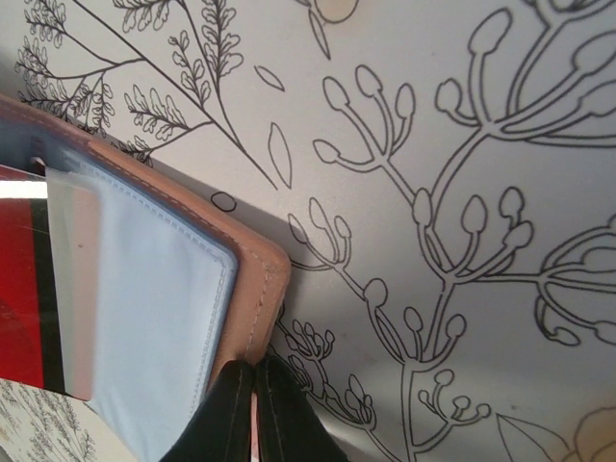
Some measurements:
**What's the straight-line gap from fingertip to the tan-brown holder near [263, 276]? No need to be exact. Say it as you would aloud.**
three centimetres

